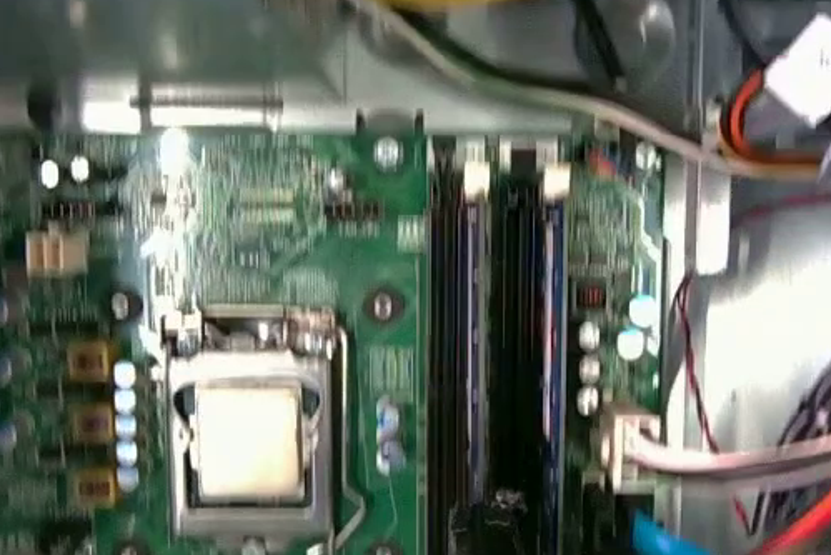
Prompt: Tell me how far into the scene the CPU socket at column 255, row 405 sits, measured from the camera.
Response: 18.6 cm.

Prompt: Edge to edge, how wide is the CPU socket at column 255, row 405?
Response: Maybe 4.6 cm.

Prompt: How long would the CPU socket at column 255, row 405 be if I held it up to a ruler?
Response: That's around 6.7 cm.

